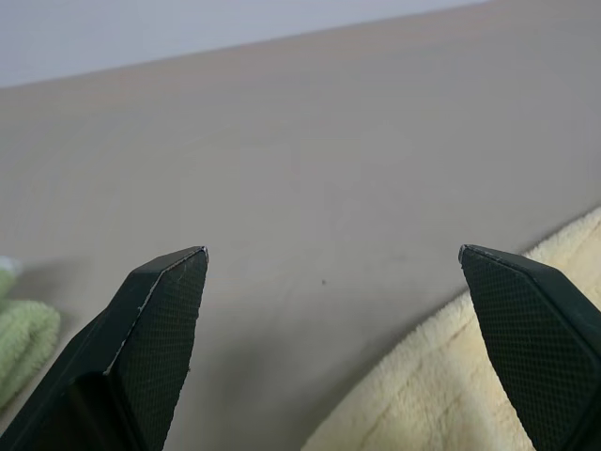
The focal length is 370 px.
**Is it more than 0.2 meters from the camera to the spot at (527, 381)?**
nope

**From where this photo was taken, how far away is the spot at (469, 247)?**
around 10.2 centimeters

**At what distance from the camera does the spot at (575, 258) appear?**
around 18.2 centimeters

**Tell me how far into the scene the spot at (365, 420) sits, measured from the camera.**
around 13.0 centimeters

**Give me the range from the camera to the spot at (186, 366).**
around 8.6 centimeters

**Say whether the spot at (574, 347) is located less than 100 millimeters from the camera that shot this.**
yep

